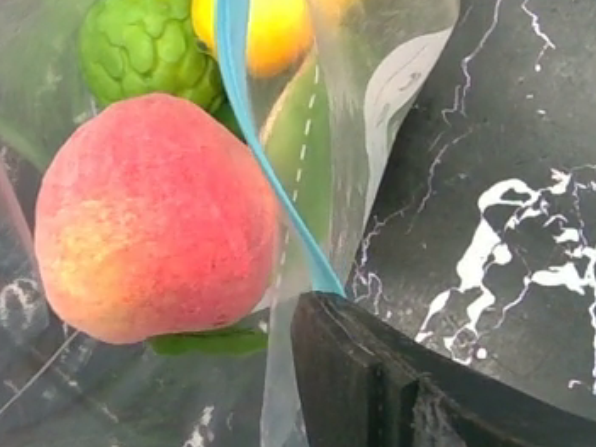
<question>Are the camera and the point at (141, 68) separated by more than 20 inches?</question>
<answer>No</answer>
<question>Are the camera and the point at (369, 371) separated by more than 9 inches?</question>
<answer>No</answer>
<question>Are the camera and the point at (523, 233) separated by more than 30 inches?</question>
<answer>No</answer>
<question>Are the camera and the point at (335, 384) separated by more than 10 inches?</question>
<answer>No</answer>
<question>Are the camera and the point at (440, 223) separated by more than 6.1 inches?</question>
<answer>Yes</answer>
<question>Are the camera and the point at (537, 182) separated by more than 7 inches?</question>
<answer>Yes</answer>
